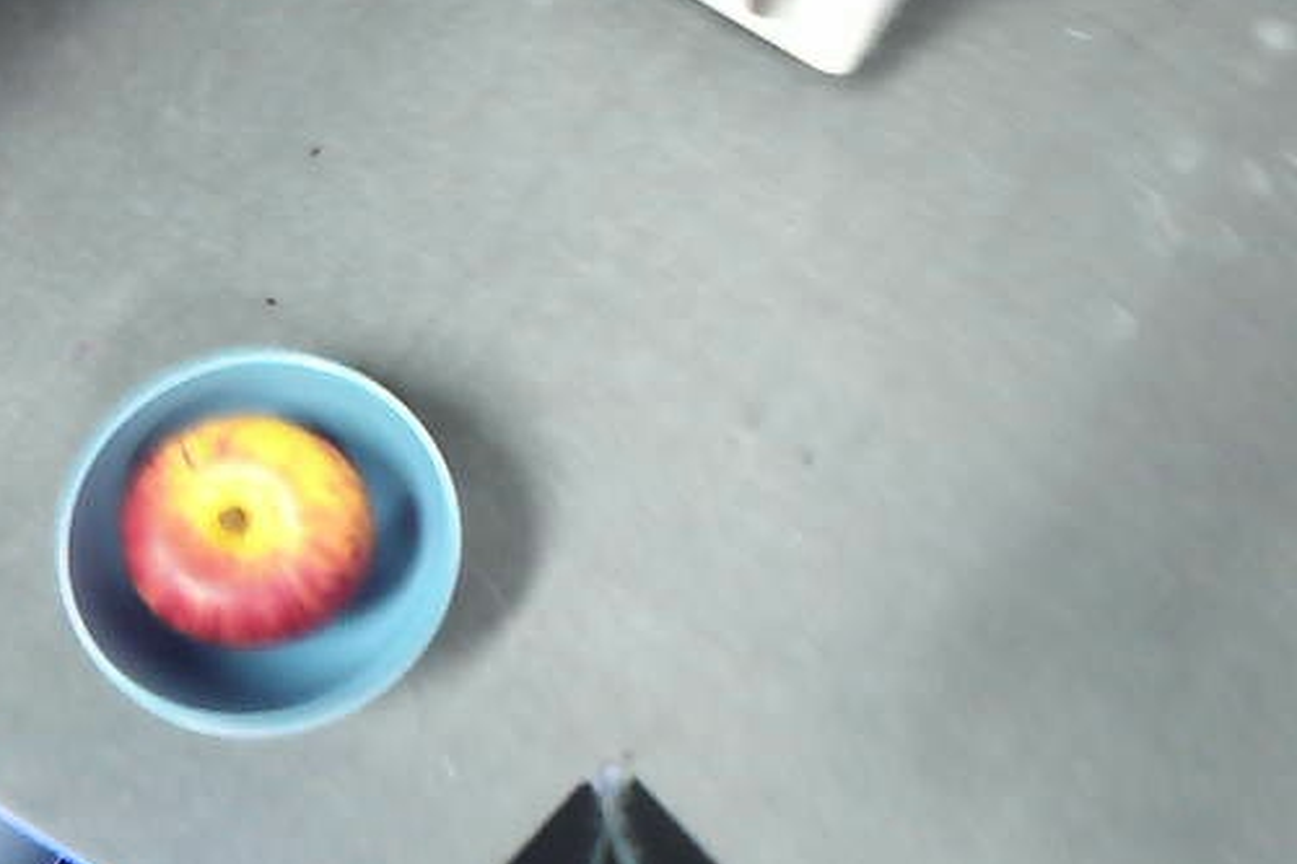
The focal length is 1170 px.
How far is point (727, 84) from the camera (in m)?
0.446
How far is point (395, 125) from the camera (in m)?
0.439
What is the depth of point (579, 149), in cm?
44.0
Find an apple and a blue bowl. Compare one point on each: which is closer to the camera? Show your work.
Apple: at (245, 512), depth ≈ 35.1 cm
Blue bowl: at (291, 686), depth ≈ 38.9 cm
Depths: 35.1 < 38.9
Closer to the camera: apple
